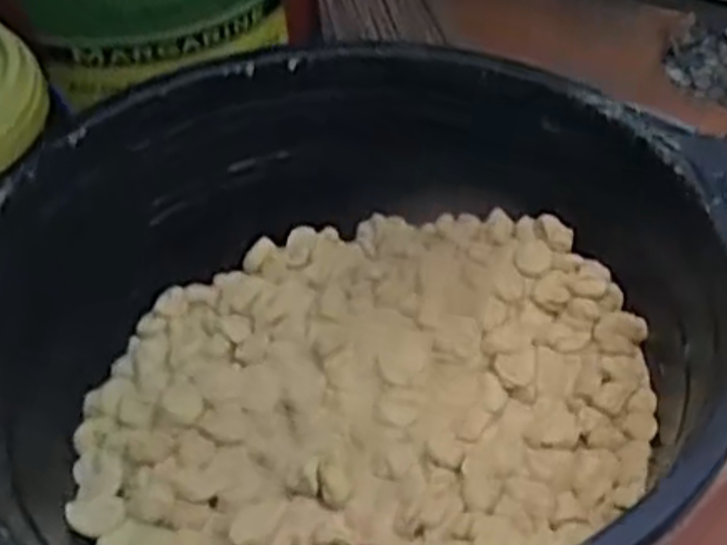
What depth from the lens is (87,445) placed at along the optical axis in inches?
38.58

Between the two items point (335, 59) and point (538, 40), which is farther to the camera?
point (538, 40)

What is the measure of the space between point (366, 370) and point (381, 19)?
532mm

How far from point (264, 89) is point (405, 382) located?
0.353m

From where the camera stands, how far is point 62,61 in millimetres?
1100

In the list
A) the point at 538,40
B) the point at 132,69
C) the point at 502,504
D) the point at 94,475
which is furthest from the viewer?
the point at 538,40

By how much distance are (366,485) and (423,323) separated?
0.199 metres

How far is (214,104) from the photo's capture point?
3.554 ft

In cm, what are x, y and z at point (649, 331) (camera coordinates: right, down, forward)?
(30.1, 6.1, 97.2)

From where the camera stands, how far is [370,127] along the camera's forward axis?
1.129 m

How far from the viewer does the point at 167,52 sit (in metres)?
1.118

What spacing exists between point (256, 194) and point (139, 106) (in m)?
0.158

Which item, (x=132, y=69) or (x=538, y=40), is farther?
(x=538, y=40)

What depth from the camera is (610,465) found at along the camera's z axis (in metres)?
0.876

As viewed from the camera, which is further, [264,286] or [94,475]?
[264,286]

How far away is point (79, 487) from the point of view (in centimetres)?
93.2

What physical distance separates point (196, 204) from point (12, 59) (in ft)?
0.727

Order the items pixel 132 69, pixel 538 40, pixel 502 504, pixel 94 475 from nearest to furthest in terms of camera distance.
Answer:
pixel 502 504
pixel 94 475
pixel 132 69
pixel 538 40

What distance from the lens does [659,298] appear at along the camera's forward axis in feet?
3.296

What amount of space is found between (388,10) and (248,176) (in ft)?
1.057

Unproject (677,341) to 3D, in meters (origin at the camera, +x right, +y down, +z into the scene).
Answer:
(0.330, 0.071, 0.962)

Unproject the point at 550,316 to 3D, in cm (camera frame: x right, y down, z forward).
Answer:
(20.2, 4.7, 100.9)

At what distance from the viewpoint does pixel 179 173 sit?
1124mm
